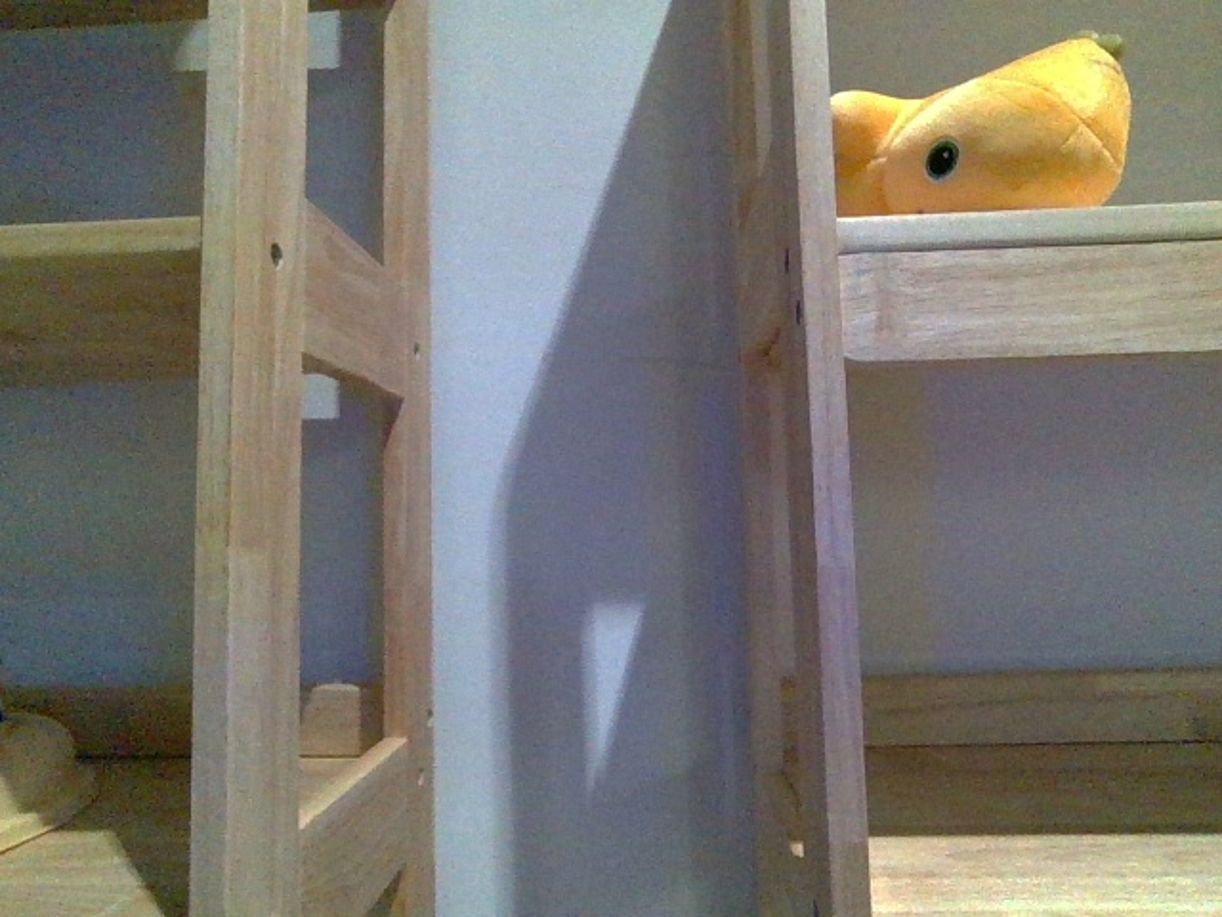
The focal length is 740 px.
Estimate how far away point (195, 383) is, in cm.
35.0
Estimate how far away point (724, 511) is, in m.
0.625
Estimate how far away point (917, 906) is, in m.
0.363
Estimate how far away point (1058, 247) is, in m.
0.355
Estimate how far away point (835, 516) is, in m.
0.346
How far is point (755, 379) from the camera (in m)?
0.584
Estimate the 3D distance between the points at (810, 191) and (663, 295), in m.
0.330
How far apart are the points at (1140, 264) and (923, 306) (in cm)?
10.4
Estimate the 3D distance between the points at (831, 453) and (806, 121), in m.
0.160
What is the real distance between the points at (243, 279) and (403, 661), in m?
0.340
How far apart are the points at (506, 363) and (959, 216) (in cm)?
40.2
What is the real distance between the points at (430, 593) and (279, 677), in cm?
23.7
